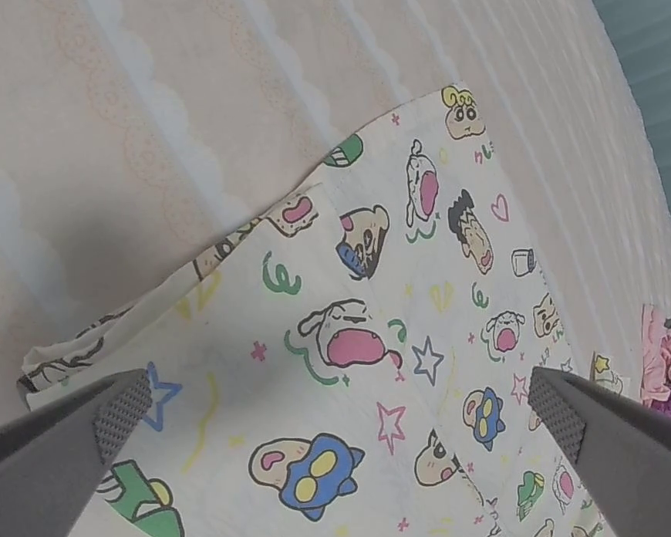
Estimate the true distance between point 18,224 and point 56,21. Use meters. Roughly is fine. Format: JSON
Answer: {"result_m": 0.08}
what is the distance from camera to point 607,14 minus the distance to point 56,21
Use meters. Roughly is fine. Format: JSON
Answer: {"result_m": 0.94}
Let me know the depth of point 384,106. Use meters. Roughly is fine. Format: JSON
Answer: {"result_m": 0.24}
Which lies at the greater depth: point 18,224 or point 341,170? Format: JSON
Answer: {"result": "point 341,170"}
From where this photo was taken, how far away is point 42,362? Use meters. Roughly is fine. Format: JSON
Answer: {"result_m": 0.11}
